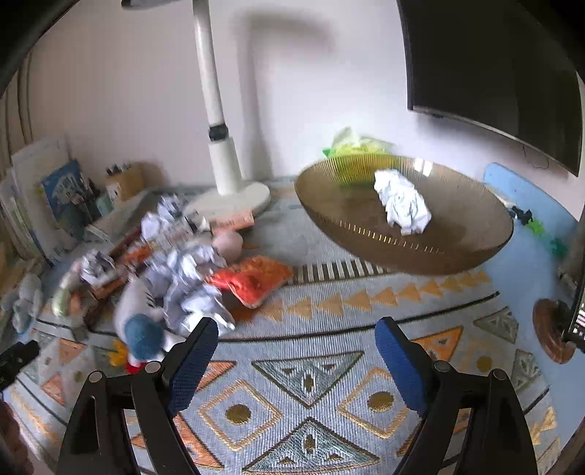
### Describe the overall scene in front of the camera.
A table with a patterned cloth holds a pile of small wrapped items and other mixed objects on the left, and a large round brown container on the right. Two dark gripper fingers reach in from the bottom of the view. Behind the table are a pale wall, a white pole and a dark screen.

### Under 0.27m from the camera, the orange packet at x=252, y=278?
Yes

### Of the spot at x=387, y=86 and the spot at x=337, y=319, which lies nearer to the camera?
The spot at x=337, y=319

### In this photo, does the spot at x=263, y=339 lie less than 0.22m from the point the shot was taken from?
Yes

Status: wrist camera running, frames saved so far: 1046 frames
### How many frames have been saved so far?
1046 frames

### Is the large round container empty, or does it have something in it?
It has a few things in it, including a crumpled whitish item.

### Of the two, the spot at x=183, y=231 and the point at x=141, y=325, which one is farther back?
The spot at x=183, y=231

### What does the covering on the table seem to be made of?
Printed fabric

